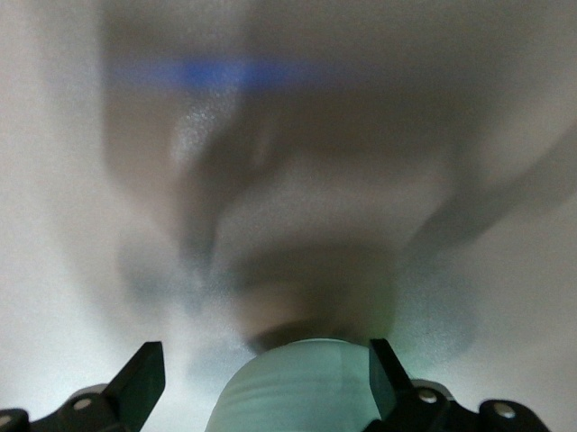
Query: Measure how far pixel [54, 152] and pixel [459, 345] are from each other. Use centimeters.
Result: 22.5 centimeters
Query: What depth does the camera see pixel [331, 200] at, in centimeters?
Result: 12.5 centimeters
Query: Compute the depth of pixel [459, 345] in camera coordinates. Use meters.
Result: 0.208 meters
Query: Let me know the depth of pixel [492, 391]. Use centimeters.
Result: 26.2 centimeters
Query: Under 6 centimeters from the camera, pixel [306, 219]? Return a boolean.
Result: False
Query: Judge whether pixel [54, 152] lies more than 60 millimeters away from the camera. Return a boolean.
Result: True
